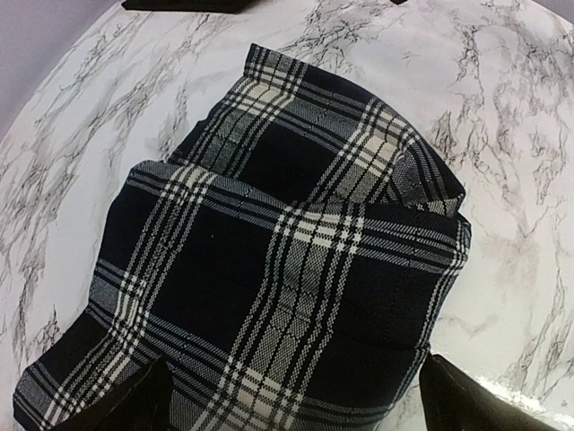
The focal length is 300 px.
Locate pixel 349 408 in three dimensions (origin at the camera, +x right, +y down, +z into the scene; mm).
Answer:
(24, 80, 112)

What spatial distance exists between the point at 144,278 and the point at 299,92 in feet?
0.461

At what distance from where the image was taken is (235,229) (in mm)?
145

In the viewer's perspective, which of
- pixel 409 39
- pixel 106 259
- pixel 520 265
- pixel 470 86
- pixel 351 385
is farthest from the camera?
pixel 409 39

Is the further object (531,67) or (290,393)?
(531,67)

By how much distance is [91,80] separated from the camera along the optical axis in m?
0.272

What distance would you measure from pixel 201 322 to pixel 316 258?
0.061m

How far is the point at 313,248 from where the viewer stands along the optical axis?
0.415ft

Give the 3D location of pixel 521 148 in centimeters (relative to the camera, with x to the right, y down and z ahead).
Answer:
(18.4, -5.8, 19.0)

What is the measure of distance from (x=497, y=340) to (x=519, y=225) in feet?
0.268

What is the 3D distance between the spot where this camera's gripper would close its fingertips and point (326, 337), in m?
0.031

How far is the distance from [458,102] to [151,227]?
238 millimetres

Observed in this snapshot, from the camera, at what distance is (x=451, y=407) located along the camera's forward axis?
71mm

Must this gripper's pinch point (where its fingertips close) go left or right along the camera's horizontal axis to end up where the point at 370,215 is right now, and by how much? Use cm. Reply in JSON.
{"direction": "right", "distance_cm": 3.2}

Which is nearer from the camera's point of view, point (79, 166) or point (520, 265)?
point (520, 265)

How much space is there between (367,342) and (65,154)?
12.25 inches

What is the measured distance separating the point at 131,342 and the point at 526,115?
331 millimetres

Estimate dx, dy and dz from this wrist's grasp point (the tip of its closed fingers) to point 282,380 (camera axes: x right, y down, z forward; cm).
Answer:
(-0.6, 1.5, 2.5)

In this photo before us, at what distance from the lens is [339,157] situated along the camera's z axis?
0.169 meters

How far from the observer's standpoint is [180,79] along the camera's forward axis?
0.247 meters

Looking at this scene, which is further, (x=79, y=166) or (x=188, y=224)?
(x=79, y=166)

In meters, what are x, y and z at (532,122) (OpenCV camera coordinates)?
(0.207, -0.086, 0.196)

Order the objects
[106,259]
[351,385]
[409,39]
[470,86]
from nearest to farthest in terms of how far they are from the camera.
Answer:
[351,385]
[106,259]
[470,86]
[409,39]

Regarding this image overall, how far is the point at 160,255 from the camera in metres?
0.141

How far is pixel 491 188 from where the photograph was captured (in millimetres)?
184

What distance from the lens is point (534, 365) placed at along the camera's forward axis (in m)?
0.145

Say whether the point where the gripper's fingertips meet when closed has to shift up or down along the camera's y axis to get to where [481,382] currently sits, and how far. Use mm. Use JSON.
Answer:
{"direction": "down", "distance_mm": 50}
